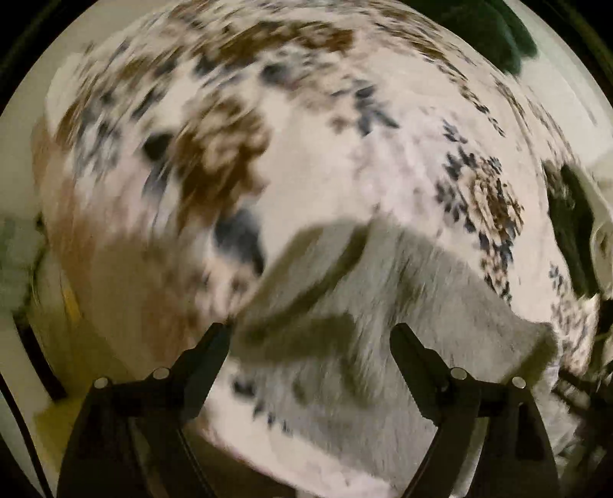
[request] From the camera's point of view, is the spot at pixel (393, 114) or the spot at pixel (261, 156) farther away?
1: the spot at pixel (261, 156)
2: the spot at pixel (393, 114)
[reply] 2
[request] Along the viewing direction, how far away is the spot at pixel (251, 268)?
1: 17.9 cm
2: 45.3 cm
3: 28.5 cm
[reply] 1
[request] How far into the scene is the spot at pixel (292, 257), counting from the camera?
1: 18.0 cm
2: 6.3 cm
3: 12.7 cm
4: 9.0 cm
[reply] 1
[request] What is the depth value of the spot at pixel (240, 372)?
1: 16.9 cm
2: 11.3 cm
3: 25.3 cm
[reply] 1
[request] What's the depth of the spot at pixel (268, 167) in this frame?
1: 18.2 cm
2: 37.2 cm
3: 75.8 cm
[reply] 1
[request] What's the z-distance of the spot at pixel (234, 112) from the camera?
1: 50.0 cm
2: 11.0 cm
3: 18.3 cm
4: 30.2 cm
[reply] 3
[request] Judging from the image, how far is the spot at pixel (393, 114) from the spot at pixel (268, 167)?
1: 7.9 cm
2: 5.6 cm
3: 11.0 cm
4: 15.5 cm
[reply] 4
